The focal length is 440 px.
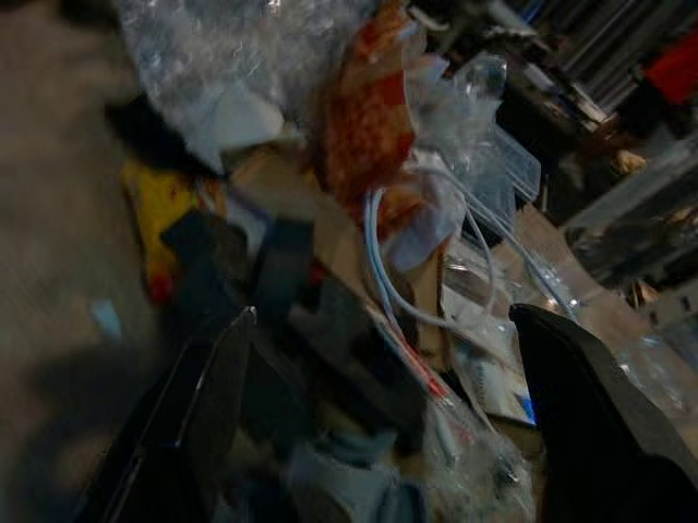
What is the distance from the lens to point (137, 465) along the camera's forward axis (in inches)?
2.44

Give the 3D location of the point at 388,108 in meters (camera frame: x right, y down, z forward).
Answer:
(0.019, -0.073, 0.219)

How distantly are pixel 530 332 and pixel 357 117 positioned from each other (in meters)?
0.160

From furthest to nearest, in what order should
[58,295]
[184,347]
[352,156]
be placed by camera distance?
[352,156] > [58,295] > [184,347]

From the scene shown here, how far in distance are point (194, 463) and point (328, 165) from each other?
185 mm

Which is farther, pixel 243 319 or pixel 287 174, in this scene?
pixel 287 174

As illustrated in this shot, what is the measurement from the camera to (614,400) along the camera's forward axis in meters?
0.070

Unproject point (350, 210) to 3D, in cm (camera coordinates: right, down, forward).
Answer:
(0.1, -2.4, 23.4)

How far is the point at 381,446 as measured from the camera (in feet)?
0.477

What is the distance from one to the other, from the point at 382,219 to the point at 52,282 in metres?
0.157

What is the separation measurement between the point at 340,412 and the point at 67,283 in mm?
116

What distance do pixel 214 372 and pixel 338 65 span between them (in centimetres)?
19.3

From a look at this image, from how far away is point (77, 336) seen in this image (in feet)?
0.521

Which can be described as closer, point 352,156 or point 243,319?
point 243,319

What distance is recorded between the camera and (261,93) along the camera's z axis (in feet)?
0.682

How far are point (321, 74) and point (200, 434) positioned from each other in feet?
0.659

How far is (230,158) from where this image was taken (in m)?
0.196

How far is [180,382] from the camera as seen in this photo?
74 mm

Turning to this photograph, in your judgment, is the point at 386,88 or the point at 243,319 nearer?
the point at 243,319

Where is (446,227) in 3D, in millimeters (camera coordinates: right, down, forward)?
(55, -16, 248)

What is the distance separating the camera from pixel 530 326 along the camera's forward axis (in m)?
0.097

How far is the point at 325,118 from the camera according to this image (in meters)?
0.232

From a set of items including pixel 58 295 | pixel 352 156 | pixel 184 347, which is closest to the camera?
pixel 184 347
